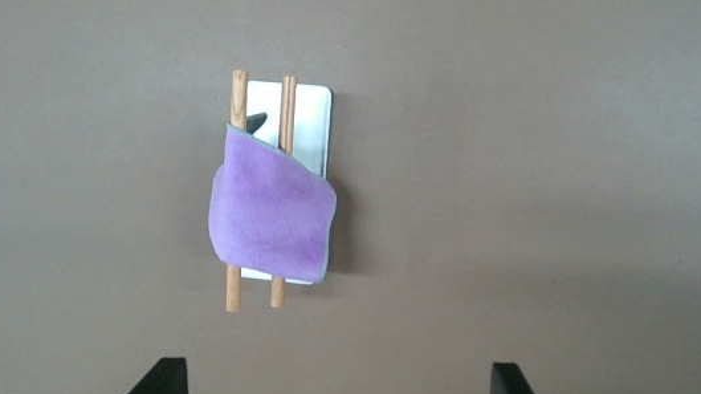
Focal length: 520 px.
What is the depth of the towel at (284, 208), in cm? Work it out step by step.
Physical size ~ 12.7 cm
Edges: (212, 190), (332, 220)
Apparent size = sqrt((332 - 212)**2 + (220 - 190)**2) = 124 px
Distance from the camera = focal length * physical size / apparent size = 520 * 12.7 / 124 = 53.3 cm
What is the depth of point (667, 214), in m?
0.590
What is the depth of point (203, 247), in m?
0.647
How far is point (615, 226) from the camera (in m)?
0.597
